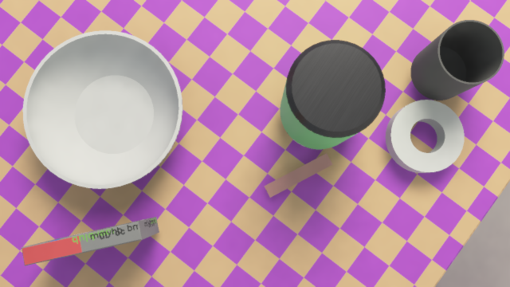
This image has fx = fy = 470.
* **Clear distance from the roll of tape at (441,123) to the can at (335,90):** 3.1 cm
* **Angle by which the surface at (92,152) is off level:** 28 degrees
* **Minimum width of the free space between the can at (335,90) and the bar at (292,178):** 0.4 cm
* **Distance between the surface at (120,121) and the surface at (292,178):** 17.3 cm
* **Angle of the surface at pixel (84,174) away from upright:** 39 degrees
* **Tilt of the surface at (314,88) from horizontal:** 0 degrees
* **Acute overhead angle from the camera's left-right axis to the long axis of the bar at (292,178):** 28 degrees
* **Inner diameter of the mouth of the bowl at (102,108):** 13.6 cm
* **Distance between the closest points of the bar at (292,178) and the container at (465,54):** 10.9 cm
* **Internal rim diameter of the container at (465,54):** 5.2 cm
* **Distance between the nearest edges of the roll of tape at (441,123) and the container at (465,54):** 0.6 cm
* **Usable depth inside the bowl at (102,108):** 3.3 cm
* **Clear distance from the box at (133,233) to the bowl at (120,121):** 3.3 cm
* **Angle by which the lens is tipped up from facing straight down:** 6 degrees
